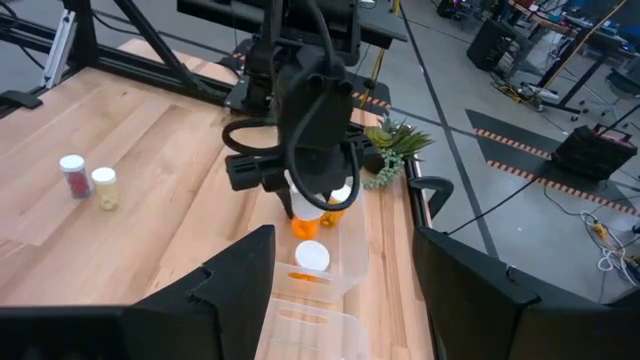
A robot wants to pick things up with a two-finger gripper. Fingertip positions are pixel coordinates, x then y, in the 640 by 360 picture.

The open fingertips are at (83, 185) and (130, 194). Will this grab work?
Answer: Yes

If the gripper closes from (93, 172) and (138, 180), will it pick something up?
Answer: No

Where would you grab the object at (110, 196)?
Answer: [[86, 194], [126, 187]]

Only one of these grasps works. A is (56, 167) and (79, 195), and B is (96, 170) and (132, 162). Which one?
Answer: A

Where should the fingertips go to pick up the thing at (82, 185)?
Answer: [[55, 182], [96, 174]]

